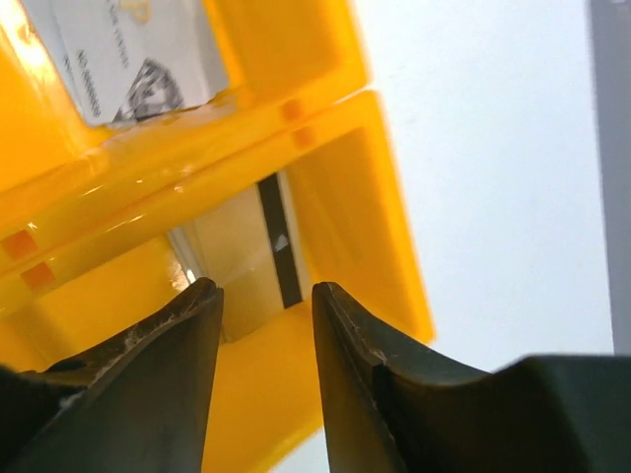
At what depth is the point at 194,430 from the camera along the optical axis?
10.0cm

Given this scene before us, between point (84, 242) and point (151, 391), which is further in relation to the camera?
point (84, 242)

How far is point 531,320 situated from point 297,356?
281mm

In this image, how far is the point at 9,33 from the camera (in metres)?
0.144

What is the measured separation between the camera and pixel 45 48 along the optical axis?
0.150 meters

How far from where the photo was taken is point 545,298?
40.4 cm

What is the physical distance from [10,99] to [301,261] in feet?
0.508

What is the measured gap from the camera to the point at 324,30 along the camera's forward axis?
14.1cm

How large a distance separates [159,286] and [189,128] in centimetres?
9.7

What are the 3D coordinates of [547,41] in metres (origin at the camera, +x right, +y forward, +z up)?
(0.166, 0.320, 0.140)

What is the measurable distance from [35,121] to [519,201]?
0.329 m

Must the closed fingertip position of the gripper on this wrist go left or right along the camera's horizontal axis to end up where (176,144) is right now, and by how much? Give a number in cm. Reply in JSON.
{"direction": "left", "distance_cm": 2.3}

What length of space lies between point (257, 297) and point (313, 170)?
0.254 ft

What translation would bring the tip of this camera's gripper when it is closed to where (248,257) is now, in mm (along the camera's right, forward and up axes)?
(-18, 71, 7)

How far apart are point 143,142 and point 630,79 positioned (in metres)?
0.415

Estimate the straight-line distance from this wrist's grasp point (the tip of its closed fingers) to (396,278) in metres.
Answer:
0.064

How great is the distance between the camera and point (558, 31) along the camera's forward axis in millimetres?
323

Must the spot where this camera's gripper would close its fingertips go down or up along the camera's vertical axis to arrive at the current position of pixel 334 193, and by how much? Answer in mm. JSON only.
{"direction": "up", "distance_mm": 36}

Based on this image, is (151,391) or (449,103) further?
(449,103)

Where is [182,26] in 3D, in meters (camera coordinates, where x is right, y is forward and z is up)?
(-0.056, 0.174, 0.089)

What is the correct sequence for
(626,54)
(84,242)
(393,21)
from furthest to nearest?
(626,54) → (393,21) → (84,242)

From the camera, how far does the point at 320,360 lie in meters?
0.135

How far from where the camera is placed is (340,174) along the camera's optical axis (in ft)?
0.578

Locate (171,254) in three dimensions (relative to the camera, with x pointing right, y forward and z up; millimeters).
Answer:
(-70, 200, -9)

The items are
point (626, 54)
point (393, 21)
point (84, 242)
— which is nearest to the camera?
point (84, 242)

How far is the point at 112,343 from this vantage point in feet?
0.271
